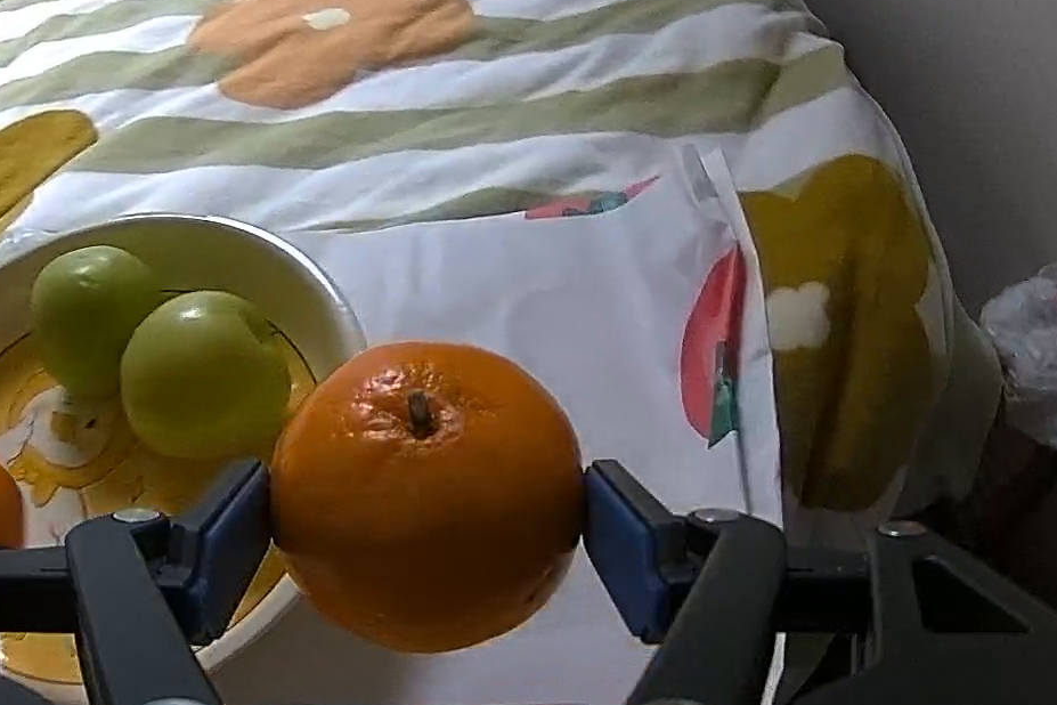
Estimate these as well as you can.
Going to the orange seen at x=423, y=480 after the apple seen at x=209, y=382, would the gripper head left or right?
right
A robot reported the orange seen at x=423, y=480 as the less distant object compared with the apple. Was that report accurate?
yes
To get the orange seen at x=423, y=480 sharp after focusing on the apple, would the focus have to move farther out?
no
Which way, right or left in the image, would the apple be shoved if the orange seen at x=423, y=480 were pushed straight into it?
left
